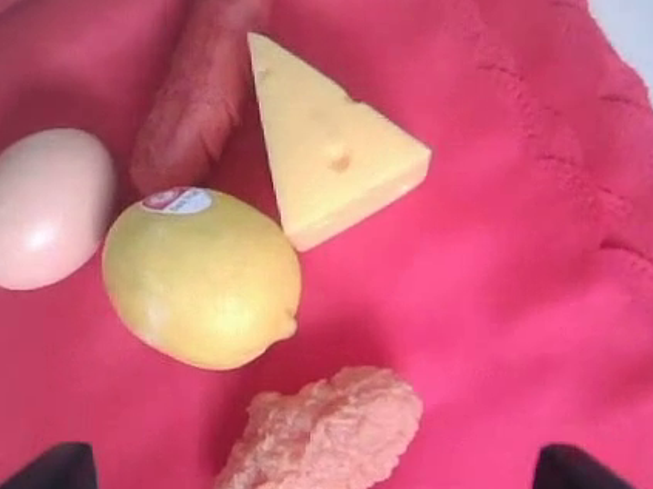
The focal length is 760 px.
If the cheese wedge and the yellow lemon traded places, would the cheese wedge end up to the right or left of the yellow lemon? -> left
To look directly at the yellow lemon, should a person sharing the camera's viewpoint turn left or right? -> left
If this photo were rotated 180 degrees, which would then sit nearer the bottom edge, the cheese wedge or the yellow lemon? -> the cheese wedge
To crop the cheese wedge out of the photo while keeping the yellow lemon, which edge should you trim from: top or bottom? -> top
